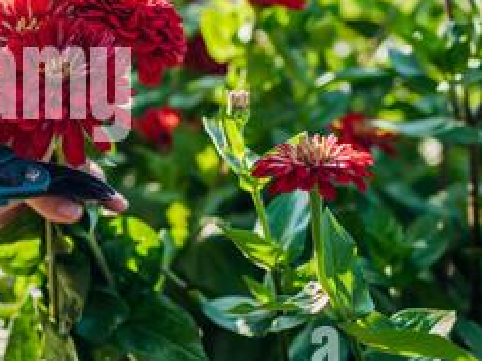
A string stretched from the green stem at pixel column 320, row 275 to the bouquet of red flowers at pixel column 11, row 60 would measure 0.27 metres.
